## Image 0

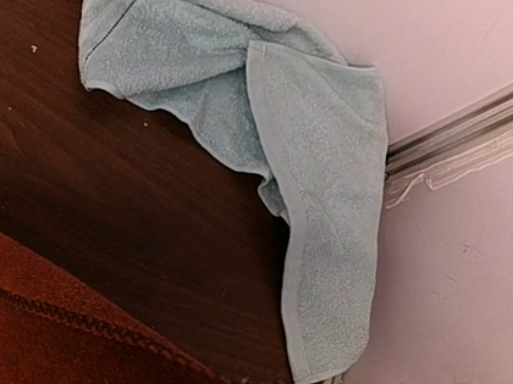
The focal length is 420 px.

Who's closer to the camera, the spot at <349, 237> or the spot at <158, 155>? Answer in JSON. {"value": "spot at <158, 155>"}
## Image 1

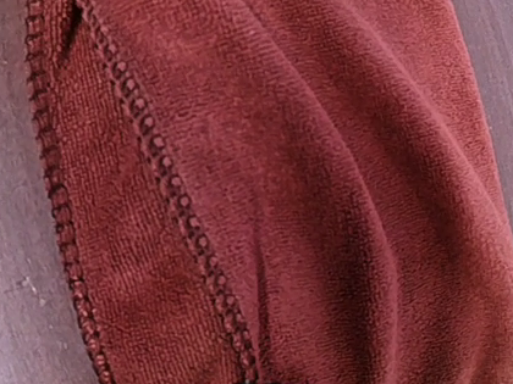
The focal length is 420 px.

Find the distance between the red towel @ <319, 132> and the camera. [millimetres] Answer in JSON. {"value_mm": 105}
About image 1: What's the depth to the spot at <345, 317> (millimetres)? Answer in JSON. {"value_mm": 111}
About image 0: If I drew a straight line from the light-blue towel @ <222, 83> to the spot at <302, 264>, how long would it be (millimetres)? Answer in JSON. {"value_mm": 165}
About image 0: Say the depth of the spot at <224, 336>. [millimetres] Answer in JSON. {"value_mm": 287}
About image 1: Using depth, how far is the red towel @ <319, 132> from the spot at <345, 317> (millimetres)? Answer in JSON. {"value_mm": 52}
